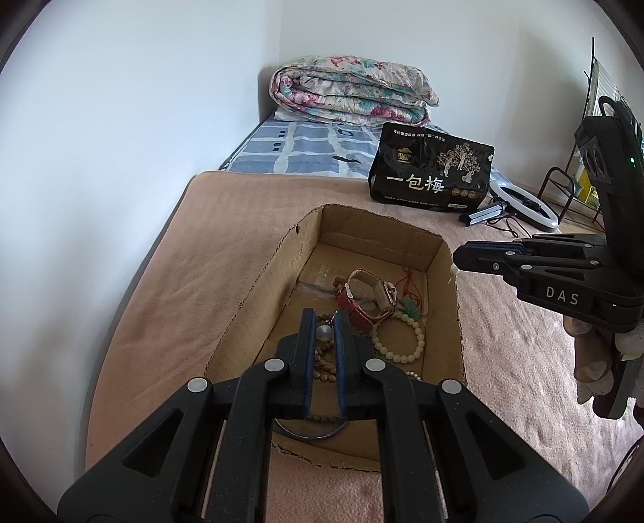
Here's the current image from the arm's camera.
Q1. How far would I have to move to get from the watch at pixel (364, 298) to the surface at (366, 378) in a straight line?
1. 308 mm
2. 196 mm
A1. 2

Q2. how much behind the surface at (163, 259) is the surface at (434, 66)
1. 816 mm
2. 407 mm
A2. 1

Q3. How far does the watch at pixel (364, 298) lie from the point of view of this shot?
1. 269 mm
2. 442 mm
3. 726 mm
4. 164 mm
A3. 1

Q4. Find which of the surface at (366, 378) and the surface at (127, 252) lies farther from the camera.
1. the surface at (127, 252)
2. the surface at (366, 378)
A4. 1

Q5. Let me know the depth of the surface at (412, 340).
1. 233 mm
2. 2342 mm
3. 503 mm
4. 1086 mm
A5. 1

